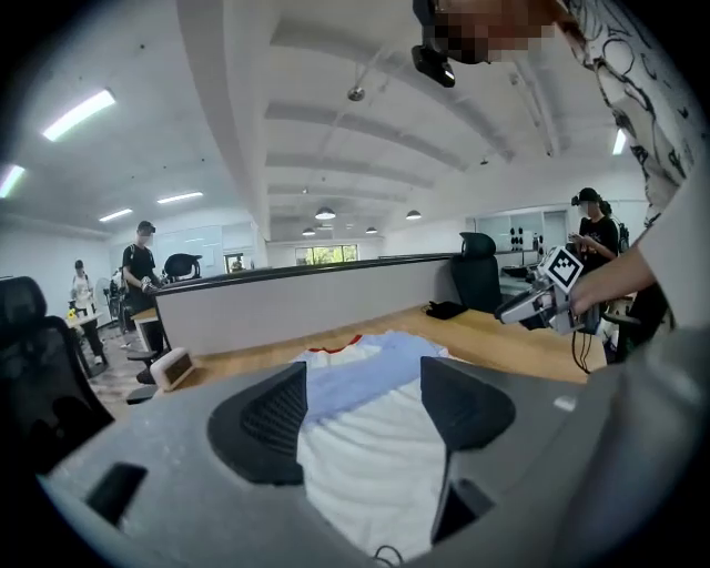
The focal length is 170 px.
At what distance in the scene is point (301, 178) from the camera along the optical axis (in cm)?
424.1

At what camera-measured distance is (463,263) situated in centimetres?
89.8

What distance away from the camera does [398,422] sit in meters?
0.234

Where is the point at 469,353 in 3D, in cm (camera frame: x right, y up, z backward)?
(30.6, -20.4, -40.5)

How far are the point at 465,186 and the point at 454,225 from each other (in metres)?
1.432

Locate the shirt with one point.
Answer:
(366, 466)

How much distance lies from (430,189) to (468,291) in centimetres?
626.5

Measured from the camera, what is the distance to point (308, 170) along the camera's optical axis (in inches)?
154.57

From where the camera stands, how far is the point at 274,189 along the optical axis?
4.481m

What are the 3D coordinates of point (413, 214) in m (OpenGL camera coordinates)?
(1.722, 2.221, -5.244)

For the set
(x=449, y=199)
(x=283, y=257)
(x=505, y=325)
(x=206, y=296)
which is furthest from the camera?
(x=283, y=257)

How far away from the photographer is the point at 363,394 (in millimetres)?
301

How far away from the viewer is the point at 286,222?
20.292 ft

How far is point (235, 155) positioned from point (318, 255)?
5323 mm

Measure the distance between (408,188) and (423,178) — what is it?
0.637m

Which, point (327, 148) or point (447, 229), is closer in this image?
point (327, 148)

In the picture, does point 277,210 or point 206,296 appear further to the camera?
point 277,210

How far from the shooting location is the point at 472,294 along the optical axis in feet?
2.881
